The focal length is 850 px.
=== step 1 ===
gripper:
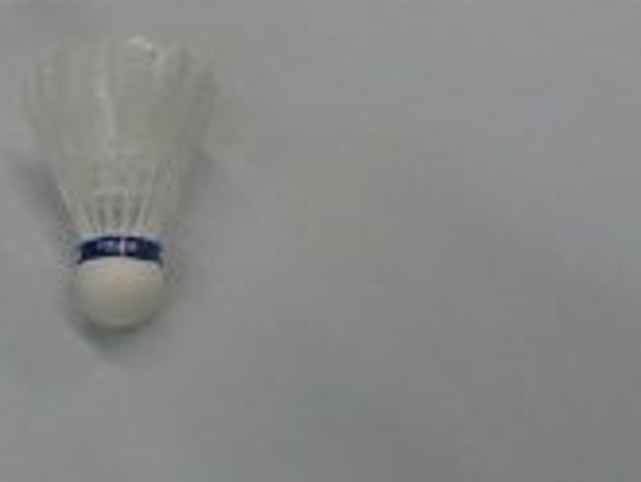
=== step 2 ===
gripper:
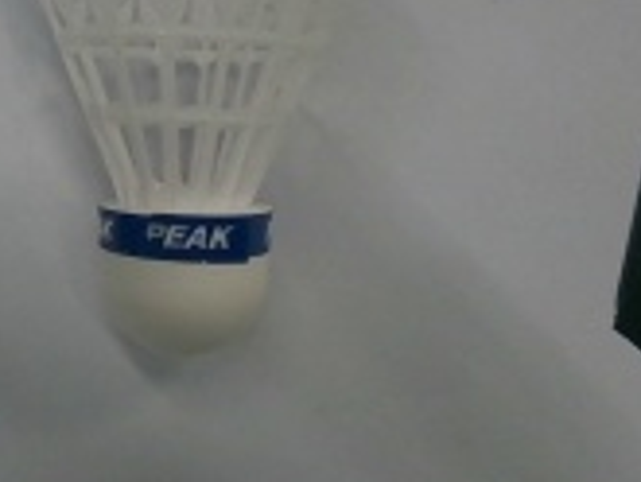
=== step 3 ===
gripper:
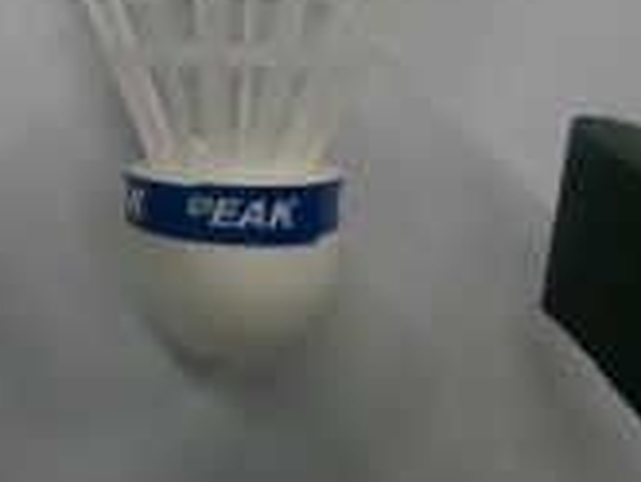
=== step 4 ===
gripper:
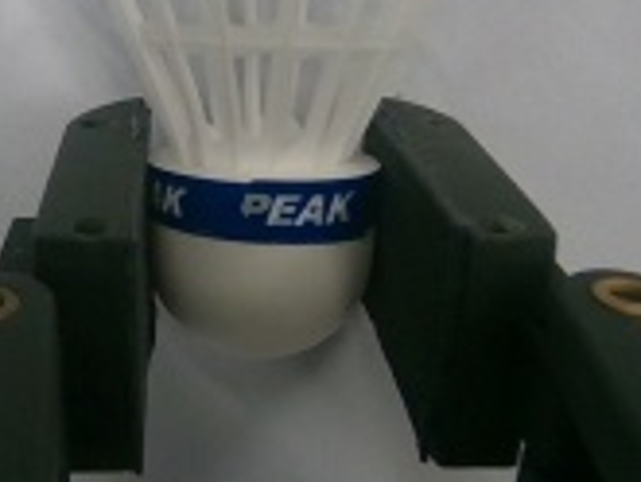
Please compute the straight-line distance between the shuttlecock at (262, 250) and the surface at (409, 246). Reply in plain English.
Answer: The shuttlecock at (262, 250) and the surface at (409, 246) are 0.014 meters apart.
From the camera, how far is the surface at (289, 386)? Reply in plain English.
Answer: The z-distance from the camera to the surface at (289, 386) is 0.111 meters.
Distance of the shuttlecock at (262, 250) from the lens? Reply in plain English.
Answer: The shuttlecock at (262, 250) sits 0.082 meters from the camera.
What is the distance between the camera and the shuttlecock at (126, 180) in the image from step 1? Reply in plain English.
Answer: The distance from the camera to the shuttlecock at (126, 180) in the image from step 1 comes out to 0.244 meters.
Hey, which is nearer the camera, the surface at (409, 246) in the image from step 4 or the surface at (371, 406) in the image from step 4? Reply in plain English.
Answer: Between the surface at (371, 406) in the image from step 4 and the surface at (409, 246) in the image from step 4, the nearer to the camera turns out to be the surface at (409, 246) in the image from step 4.
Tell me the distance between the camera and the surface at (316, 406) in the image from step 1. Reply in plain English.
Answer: The z-distance from the camera to the surface at (316, 406) in the image from step 1 is 0.241 meters.
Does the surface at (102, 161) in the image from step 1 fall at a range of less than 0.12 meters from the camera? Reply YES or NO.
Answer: NO.
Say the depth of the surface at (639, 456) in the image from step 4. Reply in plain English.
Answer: Measured from the camera, the surface at (639, 456) in the image from step 4 is 0.061 meters away.
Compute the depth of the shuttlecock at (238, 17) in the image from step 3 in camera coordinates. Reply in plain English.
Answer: The shuttlecock at (238, 17) in the image from step 3 has a depth from the camera of 0.081 meters.
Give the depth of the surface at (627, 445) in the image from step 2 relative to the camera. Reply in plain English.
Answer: The distance between the lens and the surface at (627, 445) in the image from step 2 is 0.146 meters.
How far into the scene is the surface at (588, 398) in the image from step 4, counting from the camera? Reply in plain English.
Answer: The distance from the camera to the surface at (588, 398) in the image from step 4 is 0.068 meters.
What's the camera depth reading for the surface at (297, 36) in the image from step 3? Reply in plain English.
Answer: In camera coordinates, the surface at (297, 36) in the image from step 3 has a depth of 0.082 meters.
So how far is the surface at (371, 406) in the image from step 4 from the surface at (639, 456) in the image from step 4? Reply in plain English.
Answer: Taking depth into account, the surface at (371, 406) in the image from step 4 and the surface at (639, 456) in the image from step 4 are 0.055 meters apart.
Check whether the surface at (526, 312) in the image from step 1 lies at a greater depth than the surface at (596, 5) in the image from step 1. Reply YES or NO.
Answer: NO.
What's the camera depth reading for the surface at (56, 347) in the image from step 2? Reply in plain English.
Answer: The distance from the camera to the surface at (56, 347) in the image from step 2 is 0.136 meters.
